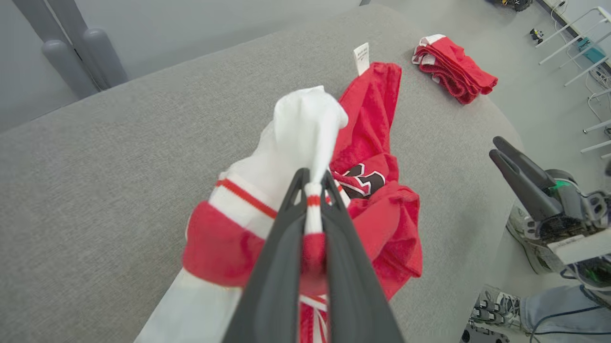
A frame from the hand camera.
How far is the garment at (x=376, y=119) from where the picture was taken? A rough figure will do. Say it as you would aloud.
Answer: thirty centimetres
Find the distance between the spot at (x=178, y=71) and the camera. A rough figure will do. Say it as you would aloud.
Answer: thirty centimetres
What distance is the spot at (x=374, y=33) from the camera at? A rough figure will do. Say it as you would aloud.
Answer: forty-six centimetres
Judging by depth only, is the spot at (x=420, y=128) nearer to the viewer than the spot at (x=419, y=316)? Answer yes or no.
Answer: no
In this picture, how far from the camera is the spot at (x=125, y=226)? A rough figure will do. Say it as you would aloud.
Answer: twenty centimetres
What's the depth to the spot at (x=83, y=255)? A rough figure will do. Say it as you would aloud.
Answer: eighteen centimetres
How far off is the spot at (x=263, y=19) from whoever took this picture? A rough figure will do. Say it as you would aloud.
Answer: sixty-seven centimetres
